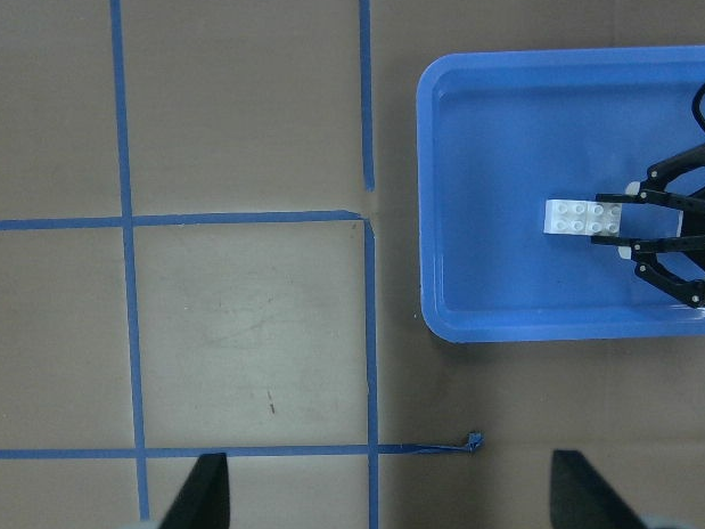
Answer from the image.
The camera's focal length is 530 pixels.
Q1. Has point (243, 356) got more than 330 mm of space between it and the camera? Return a boolean.
A1. True

Q2. Along the viewing direction, how far away is point (366, 342)? Reply in plain English.
A2. It's about 533 mm away.

Q3. How far into the scene is point (439, 241), counting from the camera? Reply in plain English.
A3. Roughly 520 mm from the viewpoint.

Q4. Report the point-to-point distance between point (50, 229) and point (189, 302). Reply in plain English.
A4. Estimated: 157 mm.

